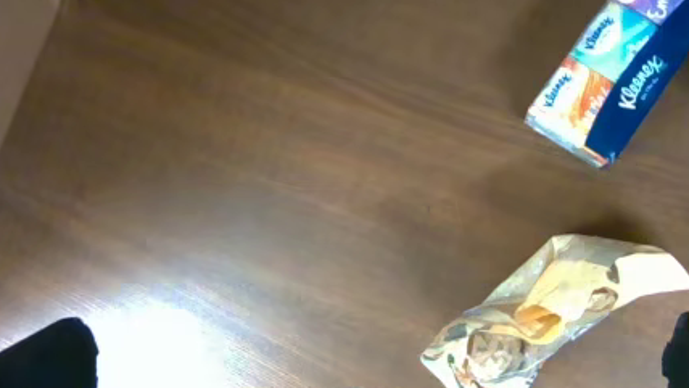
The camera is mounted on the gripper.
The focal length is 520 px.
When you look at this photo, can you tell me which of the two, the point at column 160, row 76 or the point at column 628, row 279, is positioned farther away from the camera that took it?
That's the point at column 160, row 76.

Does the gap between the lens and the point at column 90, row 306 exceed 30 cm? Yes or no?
Yes

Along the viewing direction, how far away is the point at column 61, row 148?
Roughly 56.0 cm from the viewpoint.

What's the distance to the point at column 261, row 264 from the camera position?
Depth: 49.0 cm.

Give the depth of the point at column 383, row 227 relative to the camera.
I'd say 46.0 cm.

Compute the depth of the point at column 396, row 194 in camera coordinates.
45.9 cm from the camera.

